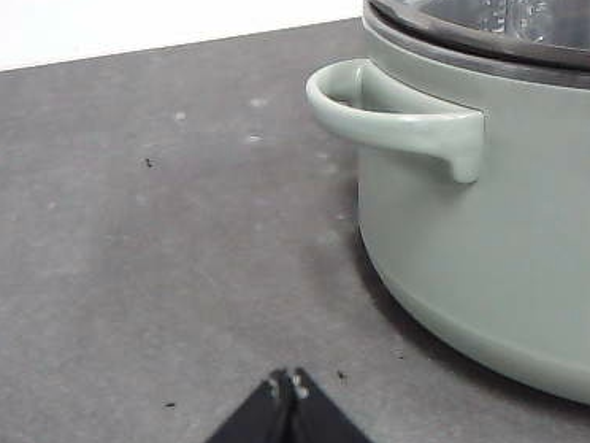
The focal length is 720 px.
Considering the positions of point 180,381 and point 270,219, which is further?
point 270,219

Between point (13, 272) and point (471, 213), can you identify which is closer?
point (471, 213)

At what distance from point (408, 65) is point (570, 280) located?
89 mm

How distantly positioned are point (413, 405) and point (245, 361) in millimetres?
77

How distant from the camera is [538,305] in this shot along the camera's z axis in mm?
240

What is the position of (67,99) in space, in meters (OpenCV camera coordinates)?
(-0.202, -0.108, 0.643)

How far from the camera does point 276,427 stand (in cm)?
10.8

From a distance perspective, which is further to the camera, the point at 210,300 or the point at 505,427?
the point at 210,300

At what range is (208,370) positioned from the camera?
31.4 centimetres

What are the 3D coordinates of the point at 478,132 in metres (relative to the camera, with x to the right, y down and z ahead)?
(0.057, -0.028, 0.226)

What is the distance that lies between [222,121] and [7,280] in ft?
0.752

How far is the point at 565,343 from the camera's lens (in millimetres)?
241

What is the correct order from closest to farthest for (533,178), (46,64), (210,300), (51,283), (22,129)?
(533,178) < (210,300) < (51,283) < (22,129) < (46,64)

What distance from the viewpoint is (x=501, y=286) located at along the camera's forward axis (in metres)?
0.246

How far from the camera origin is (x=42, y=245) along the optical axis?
0.422m

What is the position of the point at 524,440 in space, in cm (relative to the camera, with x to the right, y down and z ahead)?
(8.4, 8.1, 26.4)

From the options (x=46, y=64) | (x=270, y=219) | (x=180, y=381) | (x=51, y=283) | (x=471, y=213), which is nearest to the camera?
(x=471, y=213)

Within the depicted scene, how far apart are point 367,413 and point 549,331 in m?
0.080

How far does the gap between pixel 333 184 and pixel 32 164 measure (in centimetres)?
22.8

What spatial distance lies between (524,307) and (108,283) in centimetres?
22.4

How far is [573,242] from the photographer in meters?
0.221

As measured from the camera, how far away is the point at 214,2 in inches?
30.04

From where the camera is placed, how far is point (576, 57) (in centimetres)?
20.4
